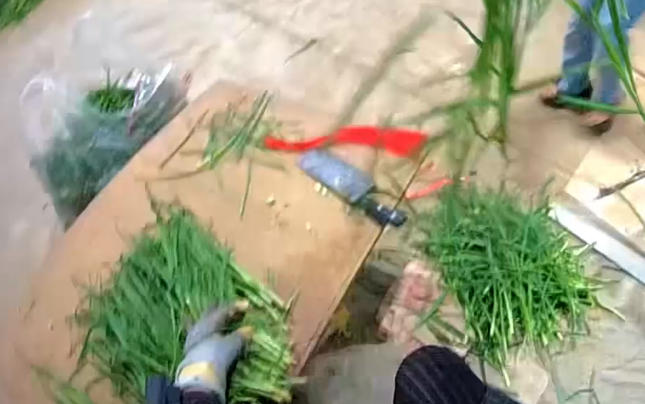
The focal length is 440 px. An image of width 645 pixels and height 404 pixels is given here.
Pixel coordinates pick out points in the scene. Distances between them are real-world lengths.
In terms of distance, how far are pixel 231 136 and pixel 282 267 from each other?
361 millimetres

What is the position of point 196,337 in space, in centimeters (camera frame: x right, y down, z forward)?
(-18.3, 18.3, 57.3)

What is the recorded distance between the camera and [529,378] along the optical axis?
88.7 cm

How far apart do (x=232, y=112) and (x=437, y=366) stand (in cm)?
76.2

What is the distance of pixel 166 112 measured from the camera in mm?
1267

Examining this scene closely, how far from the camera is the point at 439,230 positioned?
3.821ft

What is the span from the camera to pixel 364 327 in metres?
1.051

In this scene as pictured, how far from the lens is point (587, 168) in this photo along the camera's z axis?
4.079ft

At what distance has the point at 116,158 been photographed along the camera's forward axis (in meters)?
1.096

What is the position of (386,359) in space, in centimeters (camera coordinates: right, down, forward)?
(11.5, 31.6, 83.7)

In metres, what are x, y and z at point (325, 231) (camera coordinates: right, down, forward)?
(0.004, 0.051, 0.782)

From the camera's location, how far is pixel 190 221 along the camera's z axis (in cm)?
79.6

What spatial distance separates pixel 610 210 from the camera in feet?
3.765

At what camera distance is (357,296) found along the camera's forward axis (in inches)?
43.88
